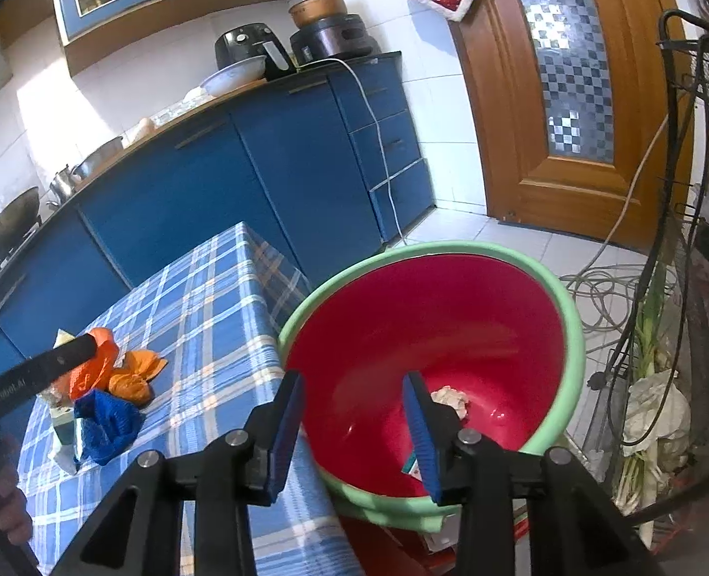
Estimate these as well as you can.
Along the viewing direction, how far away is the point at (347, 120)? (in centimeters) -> 96.3 cm
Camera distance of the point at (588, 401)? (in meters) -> 0.538 m
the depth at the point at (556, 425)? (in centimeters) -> 12.9 cm
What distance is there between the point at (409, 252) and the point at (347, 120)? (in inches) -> 33.9 in
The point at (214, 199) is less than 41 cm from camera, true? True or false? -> false
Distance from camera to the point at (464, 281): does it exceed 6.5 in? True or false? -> true
